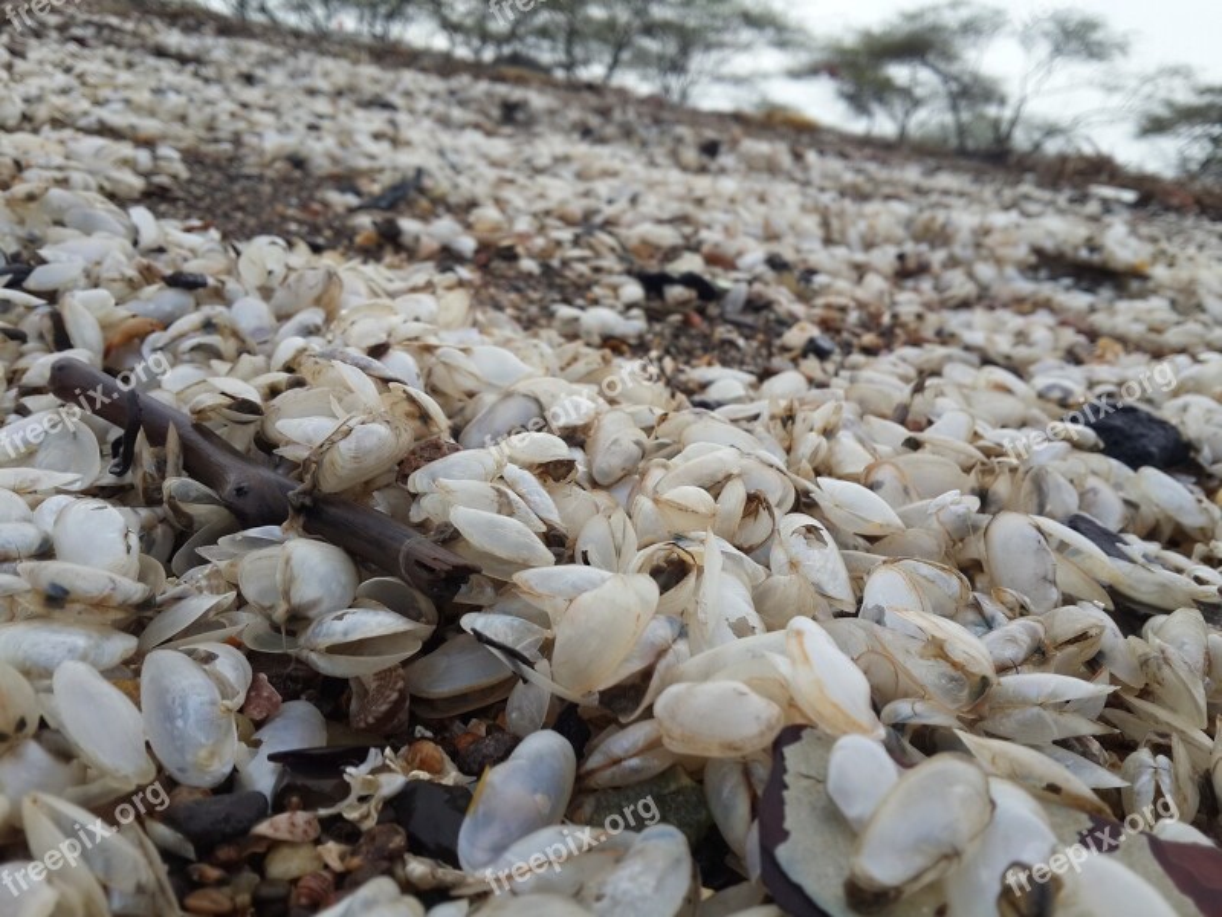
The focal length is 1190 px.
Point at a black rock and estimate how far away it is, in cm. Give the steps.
Pixel: (1134, 436)
Edge pixels: (1074, 411), (1190, 459)
Size in the image = √((1190 - 1074)² + (459 - 411)²) = 126 px
Real size ≈ 3.8 cm
Distance = focal length · real size / size in the image = 1190 · 3.8 / 126 = 35.9 cm
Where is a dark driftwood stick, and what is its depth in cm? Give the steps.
Pixel: (268, 485)
Edge pixels: (51, 372), (460, 586)
Size in the image = √((460 - 51)² + (586 - 372)²) = 462 px
Real size ≈ 9.1 cm
Distance = focal length · real size / size in the image = 1190 · 9.1 / 462 = 23.4 cm
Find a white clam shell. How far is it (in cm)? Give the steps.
Pixel: (187, 720)
Edge pixels: (158, 650), (214, 786)
Size in the image = √((214 - 158)² + (786 - 650)²) = 147 px
Real size ≈ 2.3 cm
Distance = focal length · real size / size in the image = 1190 · 2.3 / 147 = 18.6 cm
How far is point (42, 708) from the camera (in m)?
0.18
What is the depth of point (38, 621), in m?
0.20
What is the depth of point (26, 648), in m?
0.19
